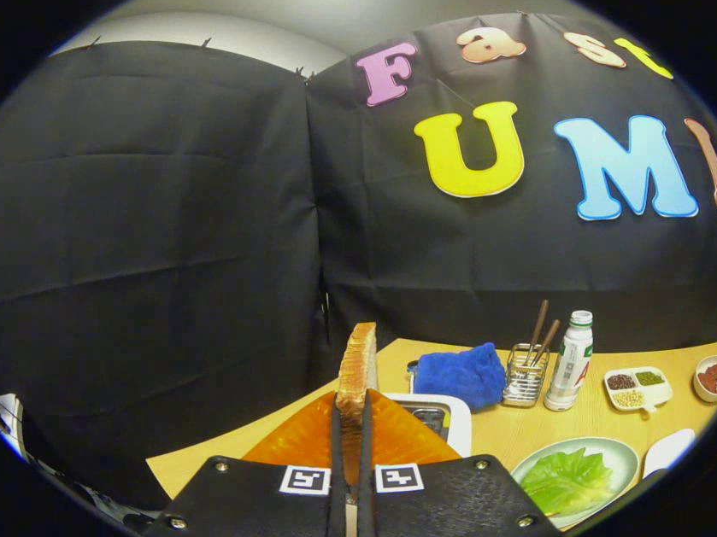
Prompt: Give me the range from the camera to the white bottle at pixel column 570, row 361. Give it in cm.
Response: 32.9 cm

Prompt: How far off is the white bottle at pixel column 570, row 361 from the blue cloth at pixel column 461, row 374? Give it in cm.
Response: 21.1 cm

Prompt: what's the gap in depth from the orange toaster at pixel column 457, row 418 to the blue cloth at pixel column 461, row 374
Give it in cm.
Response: 26.8 cm

